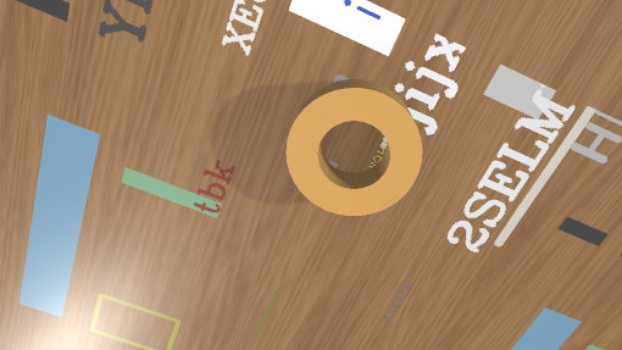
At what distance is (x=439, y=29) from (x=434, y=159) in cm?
6.0

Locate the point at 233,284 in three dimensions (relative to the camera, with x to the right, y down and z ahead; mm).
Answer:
(-43, 62, 247)

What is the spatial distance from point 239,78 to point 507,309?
0.630 feet

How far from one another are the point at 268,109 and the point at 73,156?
0.102m

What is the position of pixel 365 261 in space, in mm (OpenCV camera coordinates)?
(30, 47, 234)

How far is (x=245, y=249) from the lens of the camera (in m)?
0.237

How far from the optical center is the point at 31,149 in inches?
8.83

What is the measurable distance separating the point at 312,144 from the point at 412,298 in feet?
0.370

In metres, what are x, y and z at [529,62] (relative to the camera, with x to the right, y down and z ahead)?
(0.097, -0.050, 0.186)

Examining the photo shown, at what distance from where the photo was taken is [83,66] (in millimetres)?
205

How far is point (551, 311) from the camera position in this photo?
23.6 cm

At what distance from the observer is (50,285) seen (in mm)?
258

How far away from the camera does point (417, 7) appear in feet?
0.597

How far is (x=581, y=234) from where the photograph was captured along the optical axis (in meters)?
0.216

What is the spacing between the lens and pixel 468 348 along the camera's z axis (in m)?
0.252

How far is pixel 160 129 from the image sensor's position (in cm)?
21.4
